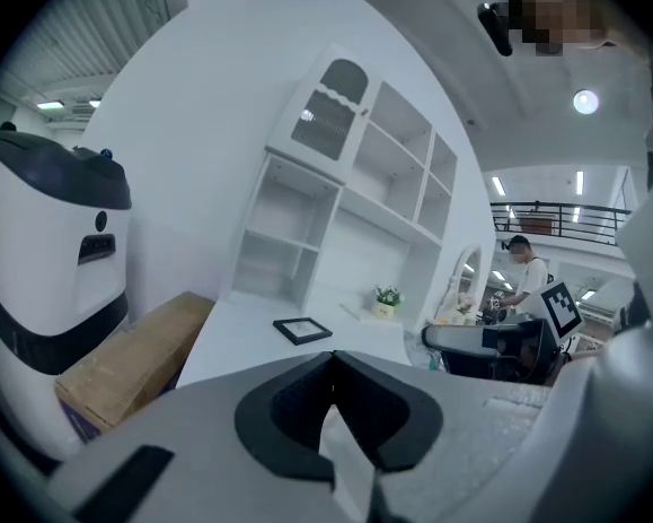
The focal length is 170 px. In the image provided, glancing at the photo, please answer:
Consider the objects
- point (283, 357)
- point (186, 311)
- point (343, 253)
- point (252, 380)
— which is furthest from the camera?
point (343, 253)

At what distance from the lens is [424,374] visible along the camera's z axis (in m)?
0.067

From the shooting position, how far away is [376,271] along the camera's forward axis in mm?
1010

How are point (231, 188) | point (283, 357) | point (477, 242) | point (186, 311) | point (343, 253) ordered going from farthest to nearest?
1. point (477, 242)
2. point (343, 253)
3. point (231, 188)
4. point (186, 311)
5. point (283, 357)

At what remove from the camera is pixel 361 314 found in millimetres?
831

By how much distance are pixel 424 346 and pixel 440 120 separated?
1850 millimetres

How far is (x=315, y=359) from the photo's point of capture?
95mm

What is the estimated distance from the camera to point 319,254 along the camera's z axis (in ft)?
1.974

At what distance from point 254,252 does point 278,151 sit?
0.434 meters

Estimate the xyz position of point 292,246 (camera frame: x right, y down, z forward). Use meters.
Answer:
(-0.161, -0.070, 0.798)

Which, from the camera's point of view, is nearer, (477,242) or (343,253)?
(343,253)

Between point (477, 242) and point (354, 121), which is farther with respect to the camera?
point (477, 242)

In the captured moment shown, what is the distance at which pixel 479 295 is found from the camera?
1.793 m

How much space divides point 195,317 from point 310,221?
616 millimetres

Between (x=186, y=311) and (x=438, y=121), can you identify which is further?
(x=438, y=121)

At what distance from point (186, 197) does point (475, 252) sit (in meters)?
2.388

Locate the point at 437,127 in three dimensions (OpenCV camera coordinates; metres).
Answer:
(0.919, -1.142, 1.057)

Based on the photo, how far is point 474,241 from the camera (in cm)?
149.8

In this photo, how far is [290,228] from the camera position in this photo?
782mm

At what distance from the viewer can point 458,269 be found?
136.1 centimetres

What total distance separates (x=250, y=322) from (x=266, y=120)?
2.823ft

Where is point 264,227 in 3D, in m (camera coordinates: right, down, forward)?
(-0.279, -0.153, 0.738)

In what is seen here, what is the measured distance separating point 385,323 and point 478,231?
174.3 centimetres
